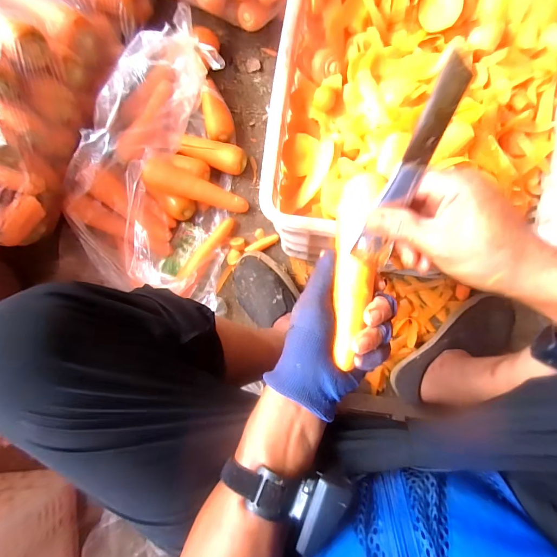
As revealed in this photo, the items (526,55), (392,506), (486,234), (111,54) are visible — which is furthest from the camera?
(111,54)

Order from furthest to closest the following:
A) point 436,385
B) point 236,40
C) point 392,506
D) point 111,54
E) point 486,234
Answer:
point 236,40 → point 111,54 → point 436,385 → point 392,506 → point 486,234

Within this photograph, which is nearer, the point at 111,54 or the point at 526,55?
the point at 526,55

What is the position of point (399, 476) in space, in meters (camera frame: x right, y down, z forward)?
(0.120, 0.196, 0.321)

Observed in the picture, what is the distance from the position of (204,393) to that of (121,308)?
0.117 m

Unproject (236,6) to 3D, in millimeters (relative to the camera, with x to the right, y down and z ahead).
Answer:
(-73, -484, 592)

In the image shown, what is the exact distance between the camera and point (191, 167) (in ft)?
2.094

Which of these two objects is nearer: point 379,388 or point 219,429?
point 219,429

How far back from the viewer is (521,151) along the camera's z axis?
0.388 meters

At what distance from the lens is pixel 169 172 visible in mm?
604

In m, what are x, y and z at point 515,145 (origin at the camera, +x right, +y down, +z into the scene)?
(0.286, -0.161, 0.390)

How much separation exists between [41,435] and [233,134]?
574 mm

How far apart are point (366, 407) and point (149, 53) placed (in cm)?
71.3

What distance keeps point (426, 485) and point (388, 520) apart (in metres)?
0.052

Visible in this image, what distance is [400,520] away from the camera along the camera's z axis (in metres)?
0.281

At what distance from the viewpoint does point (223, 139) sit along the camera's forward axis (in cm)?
65.0

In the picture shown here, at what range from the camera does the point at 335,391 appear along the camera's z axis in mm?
300

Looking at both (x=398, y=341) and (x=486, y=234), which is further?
(x=398, y=341)

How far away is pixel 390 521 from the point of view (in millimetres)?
283

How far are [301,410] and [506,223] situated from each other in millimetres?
223

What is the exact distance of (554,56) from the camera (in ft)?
1.244

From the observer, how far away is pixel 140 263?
1.960 ft

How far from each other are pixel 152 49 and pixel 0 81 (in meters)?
0.217
